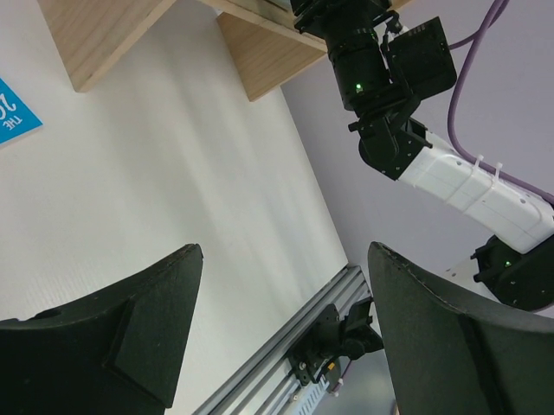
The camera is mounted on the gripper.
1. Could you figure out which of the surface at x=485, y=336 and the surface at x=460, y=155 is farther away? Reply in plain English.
Between the surface at x=485, y=336 and the surface at x=460, y=155, the greater distance from the camera belongs to the surface at x=460, y=155.
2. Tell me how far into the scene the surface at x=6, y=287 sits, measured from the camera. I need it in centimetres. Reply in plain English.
Looking through the camera, the surface at x=6, y=287 is about 31.1cm away.
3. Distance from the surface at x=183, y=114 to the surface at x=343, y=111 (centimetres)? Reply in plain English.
Straight-line distance, the surface at x=343, y=111 to the surface at x=183, y=114: 44.7cm.
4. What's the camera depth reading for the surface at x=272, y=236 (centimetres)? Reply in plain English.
The surface at x=272, y=236 lies at roughly 66.3cm from the camera.
